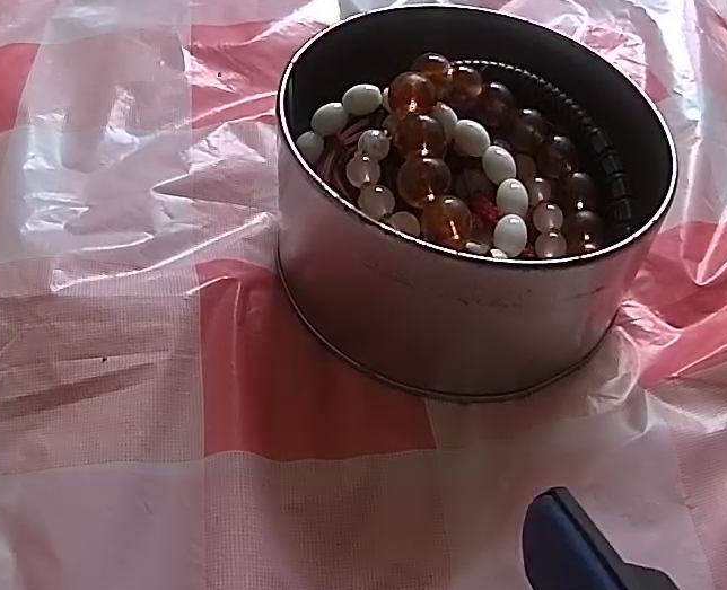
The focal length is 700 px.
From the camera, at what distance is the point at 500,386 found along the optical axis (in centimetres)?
16.3

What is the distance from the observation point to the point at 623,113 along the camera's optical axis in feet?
0.568

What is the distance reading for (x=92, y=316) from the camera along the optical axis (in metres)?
0.157

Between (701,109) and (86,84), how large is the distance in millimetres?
215

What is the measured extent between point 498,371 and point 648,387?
0.040 meters

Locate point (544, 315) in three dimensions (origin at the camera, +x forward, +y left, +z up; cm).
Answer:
(14.3, -3.8, -0.4)

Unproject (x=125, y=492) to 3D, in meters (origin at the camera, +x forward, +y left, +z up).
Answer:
(0.139, 0.050, -0.043)

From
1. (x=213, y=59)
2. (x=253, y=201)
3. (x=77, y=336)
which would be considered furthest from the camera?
(x=213, y=59)

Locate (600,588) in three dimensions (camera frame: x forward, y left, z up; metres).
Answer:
(0.085, -0.034, -0.039)

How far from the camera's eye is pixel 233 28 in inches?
9.42

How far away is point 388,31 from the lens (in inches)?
7.30

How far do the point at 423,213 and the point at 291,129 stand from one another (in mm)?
39

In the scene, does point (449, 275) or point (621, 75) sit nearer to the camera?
point (449, 275)

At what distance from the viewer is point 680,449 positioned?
15.0cm

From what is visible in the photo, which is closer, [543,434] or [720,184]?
[543,434]

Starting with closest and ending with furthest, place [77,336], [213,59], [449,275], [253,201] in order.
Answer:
[449,275], [77,336], [253,201], [213,59]

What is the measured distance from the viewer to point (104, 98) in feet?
0.682

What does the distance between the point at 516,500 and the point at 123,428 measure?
9.0 centimetres

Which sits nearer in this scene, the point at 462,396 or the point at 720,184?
the point at 462,396

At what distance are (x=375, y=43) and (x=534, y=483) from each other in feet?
0.399

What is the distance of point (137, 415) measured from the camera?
0.486 feet

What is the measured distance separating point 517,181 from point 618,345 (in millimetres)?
50

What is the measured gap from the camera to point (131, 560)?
0.436 feet
